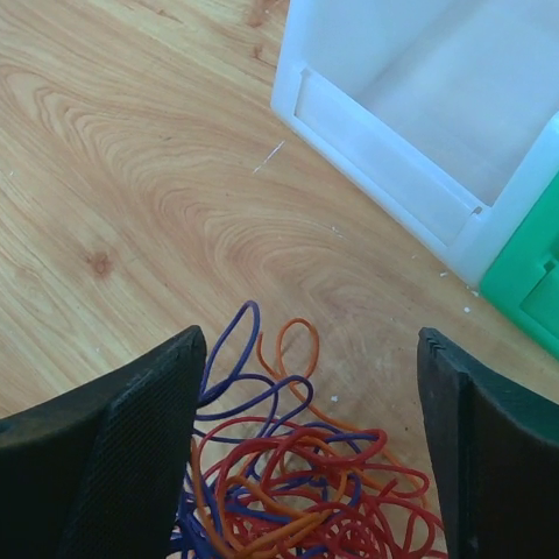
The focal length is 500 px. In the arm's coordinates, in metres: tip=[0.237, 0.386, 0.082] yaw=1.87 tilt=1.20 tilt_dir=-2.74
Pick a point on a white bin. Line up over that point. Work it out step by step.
White bin: at (447, 93)
Spot straight below the gripper: (358, 372)
Gap right in the image ≈ 0.046 m
Gap up in the image ≈ 0.129 m
Image right, in the arm's axes = (cos(yaw), sin(yaw)) = (cos(1.87), sin(1.87)) = (-0.295, 0.956)
Image up, in the arm's axes = (-sin(yaw), cos(yaw)) = (-0.956, -0.295)
Move = gap right × image right + gap up × image up = 0.046 × (-0.295, 0.956) + 0.129 × (-0.956, -0.295) = (-0.137, 0.006) m
Target = tip + move = (0.237, 0.386) + (-0.137, 0.006) = (0.100, 0.392) m
Length of the move = √((-0.137)² + 0.006²) = 0.137 m
Already lined up (within 0.02 m)? 0.137 ≥ 0.02, so no
